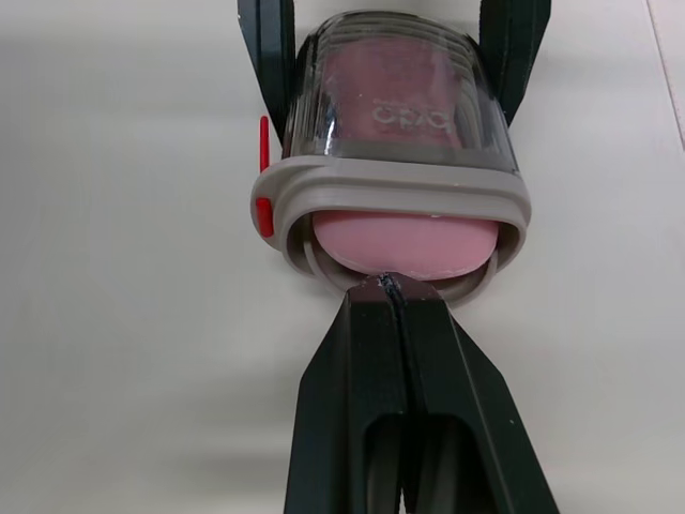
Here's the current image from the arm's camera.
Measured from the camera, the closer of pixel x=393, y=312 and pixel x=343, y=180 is pixel x=393, y=312.
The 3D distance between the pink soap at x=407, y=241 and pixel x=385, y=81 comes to 5 cm.
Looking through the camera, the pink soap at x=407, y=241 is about 11 cm away.
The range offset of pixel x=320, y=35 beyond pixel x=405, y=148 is 3 cm.
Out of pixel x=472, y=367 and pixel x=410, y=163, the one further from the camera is pixel x=410, y=163.
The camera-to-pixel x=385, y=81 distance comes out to 12 cm.
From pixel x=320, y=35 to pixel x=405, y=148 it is 6 cm.
